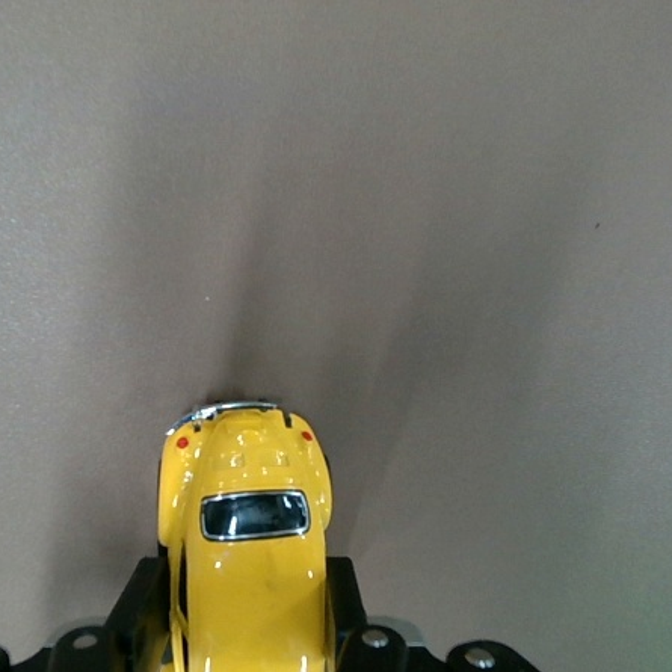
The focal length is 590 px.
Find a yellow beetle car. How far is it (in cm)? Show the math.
Location: (243, 474)
Opposite edges: (170, 564), (325, 562)
Apparent span = sqrt((325 - 170)**2 + (564 - 562)**2) = 155 px
Real span ~ 3.6 cm
Depth = focal length * real span / apparent span = 590 * 3.6 / 155 = 13.7 cm
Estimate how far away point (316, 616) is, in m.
0.133
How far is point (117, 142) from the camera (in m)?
0.146
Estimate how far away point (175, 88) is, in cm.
14.6
